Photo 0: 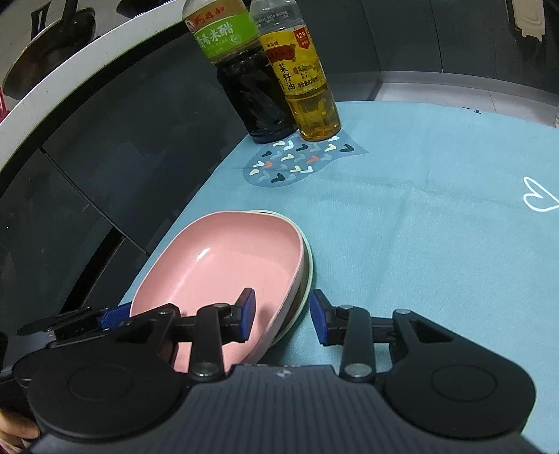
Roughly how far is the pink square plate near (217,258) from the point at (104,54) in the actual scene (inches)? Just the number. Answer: 13.9
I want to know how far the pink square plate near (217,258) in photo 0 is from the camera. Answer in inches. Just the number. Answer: 8.4
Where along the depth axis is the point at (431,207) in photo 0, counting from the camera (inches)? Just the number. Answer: 7.5
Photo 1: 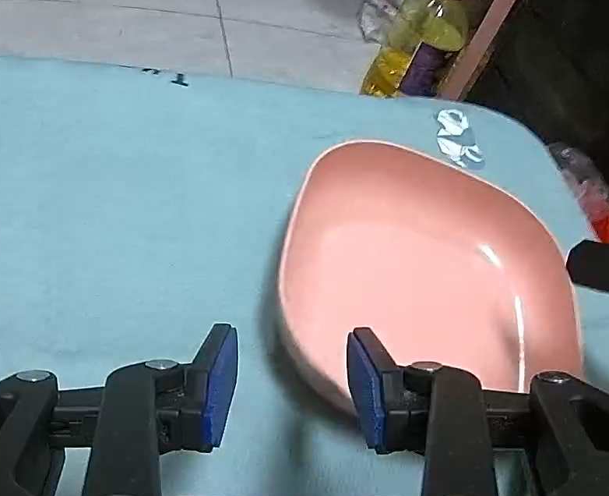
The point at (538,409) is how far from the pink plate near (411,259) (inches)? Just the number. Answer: 7.4
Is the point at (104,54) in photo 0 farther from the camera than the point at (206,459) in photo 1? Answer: Yes
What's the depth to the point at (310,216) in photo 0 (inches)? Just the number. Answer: 9.4
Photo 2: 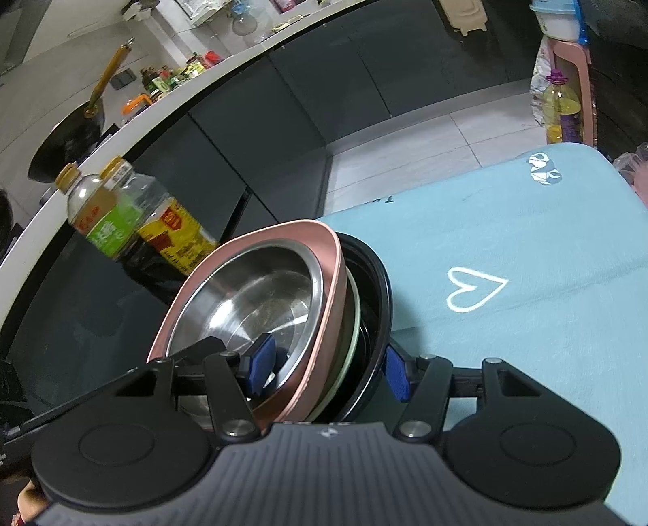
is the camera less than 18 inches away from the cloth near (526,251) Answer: Yes
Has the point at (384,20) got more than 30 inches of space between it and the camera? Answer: Yes
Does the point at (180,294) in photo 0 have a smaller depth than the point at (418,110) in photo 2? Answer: Yes
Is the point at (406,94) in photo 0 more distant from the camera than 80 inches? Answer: No
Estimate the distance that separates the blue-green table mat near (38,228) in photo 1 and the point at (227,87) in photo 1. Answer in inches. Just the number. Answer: 5.5
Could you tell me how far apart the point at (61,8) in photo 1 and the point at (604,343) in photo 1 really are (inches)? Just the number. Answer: 48.1
